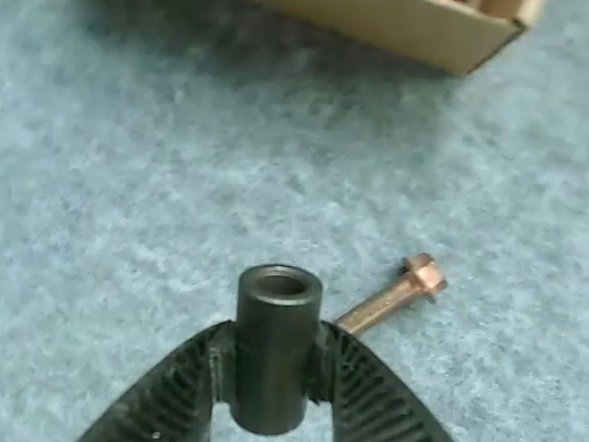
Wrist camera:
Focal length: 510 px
- How far is the spot at pixel (x=131, y=42) from where the picture was taken (cm)?
- 19.6 cm from the camera.
- What's the 3D distance the black sleeve at (x=278, y=308) to the box wall at (x=383, y=13) (cm)?
- Somewhere around 10.7 cm.
- Work out how far the black sleeve at (x=278, y=308) is from the camera's viewpoint. Report lengths in cm.
- Roughly 10.2 cm from the viewpoint.
- Tell me how far into the scene the box wall at (x=383, y=13) sits, measured from the camera. Report lengths in cm.
- Depth: 16.3 cm.
